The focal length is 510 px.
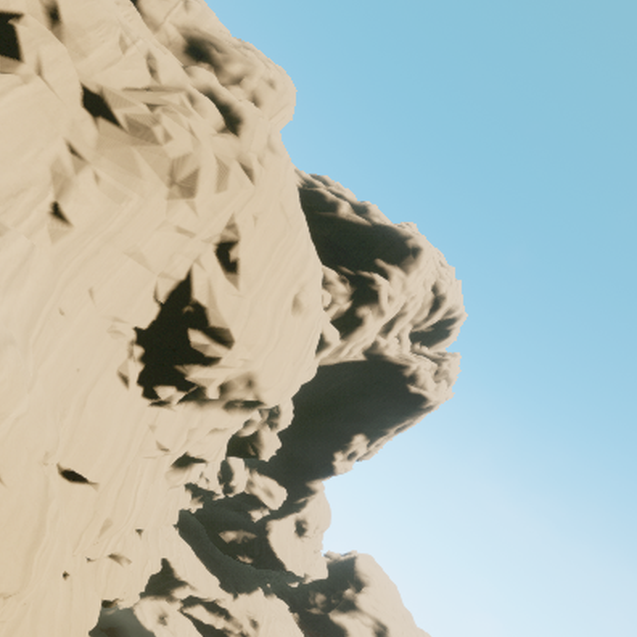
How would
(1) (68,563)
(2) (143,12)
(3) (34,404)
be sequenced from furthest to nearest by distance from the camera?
(2) (143,12)
(1) (68,563)
(3) (34,404)

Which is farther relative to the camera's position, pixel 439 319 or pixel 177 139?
pixel 439 319

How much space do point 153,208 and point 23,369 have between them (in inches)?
349

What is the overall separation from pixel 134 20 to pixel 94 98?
1135cm

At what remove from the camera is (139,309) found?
17524 mm

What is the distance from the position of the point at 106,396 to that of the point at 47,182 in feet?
22.7

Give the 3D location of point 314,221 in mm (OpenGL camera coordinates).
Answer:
(-255, 7421, -42531)

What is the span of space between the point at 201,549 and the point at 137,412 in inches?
1734

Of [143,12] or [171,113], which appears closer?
[171,113]

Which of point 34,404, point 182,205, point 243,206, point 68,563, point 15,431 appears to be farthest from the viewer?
point 243,206

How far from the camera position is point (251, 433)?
32.7 meters

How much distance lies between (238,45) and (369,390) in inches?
1161

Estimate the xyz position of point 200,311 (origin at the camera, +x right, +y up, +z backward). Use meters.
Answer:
(-4.37, 0.14, -19.44)

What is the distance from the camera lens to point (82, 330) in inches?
593

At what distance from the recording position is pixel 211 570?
51.1 m

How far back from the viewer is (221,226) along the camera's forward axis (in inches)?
780

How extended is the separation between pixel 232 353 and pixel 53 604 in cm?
1038

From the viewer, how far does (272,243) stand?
2285 centimetres

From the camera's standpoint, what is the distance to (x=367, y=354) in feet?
156

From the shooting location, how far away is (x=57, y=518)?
406 inches

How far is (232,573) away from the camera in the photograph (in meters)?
56.0

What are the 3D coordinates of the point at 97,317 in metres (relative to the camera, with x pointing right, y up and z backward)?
(-6.65, -0.09, -15.83)

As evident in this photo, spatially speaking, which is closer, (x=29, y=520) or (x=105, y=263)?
(x=29, y=520)
